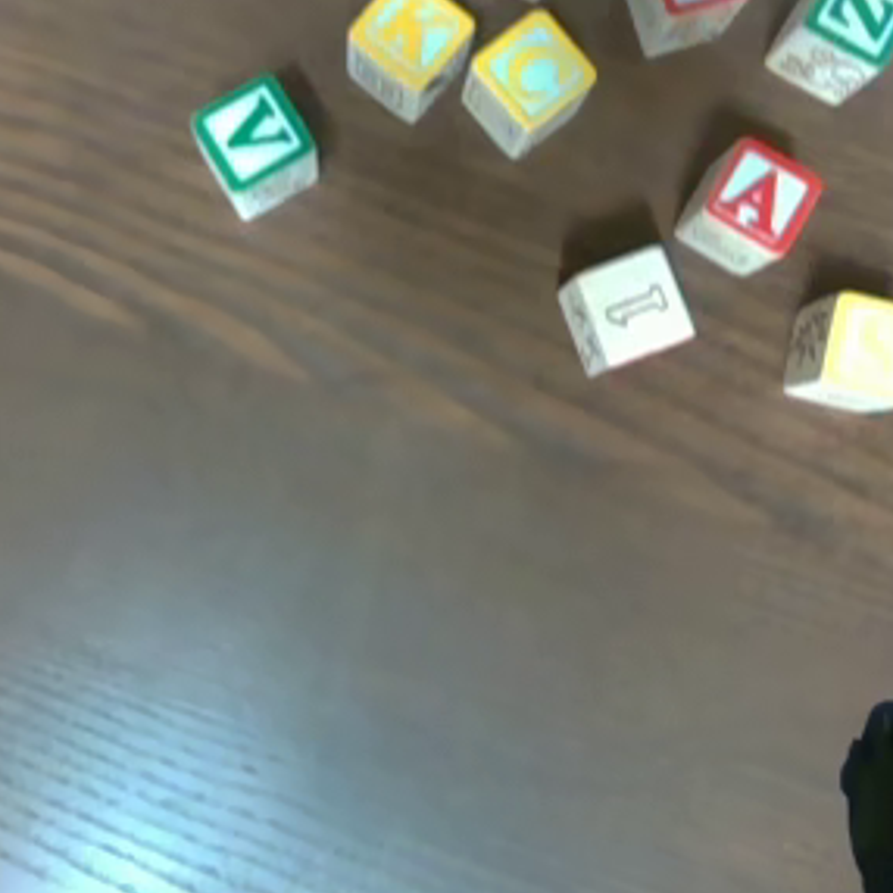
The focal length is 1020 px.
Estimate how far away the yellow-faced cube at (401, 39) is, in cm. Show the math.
True size: about 3.4 cm
Edges: (367, 12), (452, 80)
Apparent size = sqrt((452 - 367)^2 + (80 - 12)^2) = 109 px
Distance = focal length * true size / apparent size = 1020 * 3.4 / 109 = 31.8 cm
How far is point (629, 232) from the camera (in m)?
0.345
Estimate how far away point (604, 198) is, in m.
0.346
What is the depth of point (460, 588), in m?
0.335
